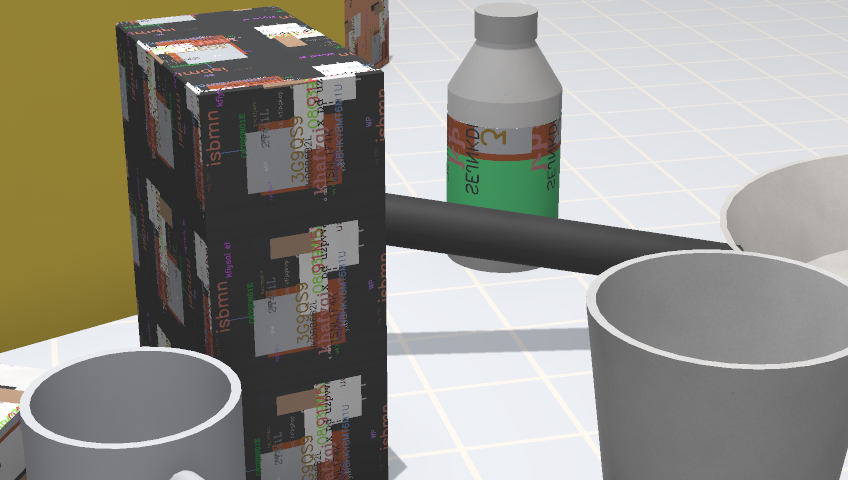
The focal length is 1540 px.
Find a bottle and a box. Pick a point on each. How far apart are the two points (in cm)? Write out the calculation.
Bottle: at (504, 123), depth ~ 72.2 cm
Box: at (264, 227), depth ~ 50.9 cm
Difference in the image plane ~ 10.4 cm
Depth difference = 72.2 - 50.9 = 21.3 cm
Total distance = sqrt(difference in the image plane**2 + depth difference**2) = sqrt(10.4**2 + 21.3**2) = 23.7 cm
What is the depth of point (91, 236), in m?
0.679
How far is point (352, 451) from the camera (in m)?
0.555
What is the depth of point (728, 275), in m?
0.502
